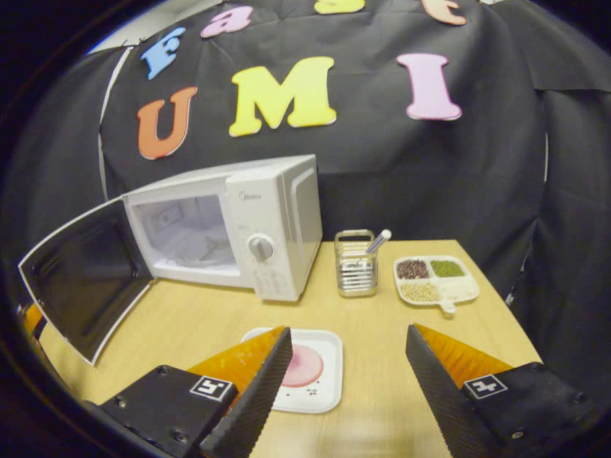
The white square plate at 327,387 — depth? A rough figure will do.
228 mm
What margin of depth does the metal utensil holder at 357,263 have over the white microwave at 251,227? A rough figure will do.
76 mm
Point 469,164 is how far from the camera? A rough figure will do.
601 mm
